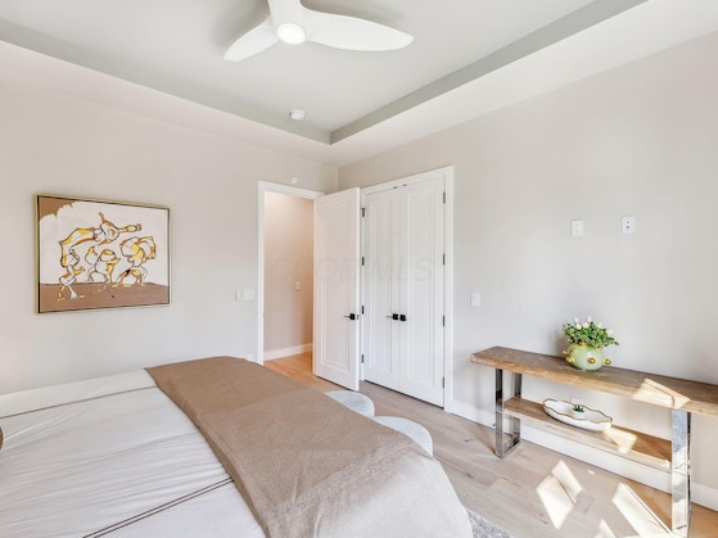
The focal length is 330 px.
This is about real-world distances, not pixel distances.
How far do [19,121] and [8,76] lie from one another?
0.91 ft

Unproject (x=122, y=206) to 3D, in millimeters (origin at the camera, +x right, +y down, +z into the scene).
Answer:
(-1919, -511, 2619)

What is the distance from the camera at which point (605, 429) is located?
2009mm

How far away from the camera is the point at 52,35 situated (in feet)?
6.46

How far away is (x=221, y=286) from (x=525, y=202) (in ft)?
9.27

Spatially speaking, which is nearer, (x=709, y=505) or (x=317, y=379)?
(x=709, y=505)

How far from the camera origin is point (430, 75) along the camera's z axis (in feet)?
8.05

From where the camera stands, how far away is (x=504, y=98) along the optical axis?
2.55 meters

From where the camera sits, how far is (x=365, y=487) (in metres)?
1.02

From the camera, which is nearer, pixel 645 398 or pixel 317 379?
pixel 645 398

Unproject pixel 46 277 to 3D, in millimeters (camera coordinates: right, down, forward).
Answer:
(-2248, 64, 2311)

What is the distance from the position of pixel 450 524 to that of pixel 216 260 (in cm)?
287

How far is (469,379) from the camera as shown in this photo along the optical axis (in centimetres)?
292

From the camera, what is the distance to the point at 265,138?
10.7ft

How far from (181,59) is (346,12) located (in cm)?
121

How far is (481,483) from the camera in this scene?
207 cm

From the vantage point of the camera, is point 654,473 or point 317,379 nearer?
point 654,473

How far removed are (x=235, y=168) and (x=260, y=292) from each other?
4.24 feet

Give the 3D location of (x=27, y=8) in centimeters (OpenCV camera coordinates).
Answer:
(-183, -144, 177)

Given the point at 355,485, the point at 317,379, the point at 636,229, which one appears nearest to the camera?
the point at 355,485

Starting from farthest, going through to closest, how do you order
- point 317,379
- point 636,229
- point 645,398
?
point 317,379, point 636,229, point 645,398

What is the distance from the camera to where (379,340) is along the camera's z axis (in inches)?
145

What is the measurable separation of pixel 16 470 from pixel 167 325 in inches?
75.4
